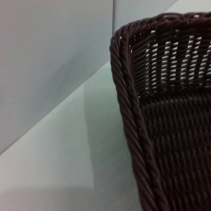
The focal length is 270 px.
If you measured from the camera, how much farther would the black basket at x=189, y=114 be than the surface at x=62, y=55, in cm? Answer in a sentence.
The black basket at x=189, y=114 is farther by 4.7 centimetres.
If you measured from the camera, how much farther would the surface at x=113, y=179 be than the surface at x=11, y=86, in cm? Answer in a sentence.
The surface at x=113, y=179 is farther by 4.3 centimetres.
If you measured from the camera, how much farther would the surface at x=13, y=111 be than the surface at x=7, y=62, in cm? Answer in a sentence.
The surface at x=13, y=111 is farther by 4.4 centimetres.
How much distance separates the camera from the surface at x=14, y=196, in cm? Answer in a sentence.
I'd estimate 28.0 centimetres.
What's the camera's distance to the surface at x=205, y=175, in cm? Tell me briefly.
Looks like 29.1 centimetres.
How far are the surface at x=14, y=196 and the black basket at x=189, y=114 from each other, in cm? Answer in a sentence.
That's roughly 22.3 centimetres.
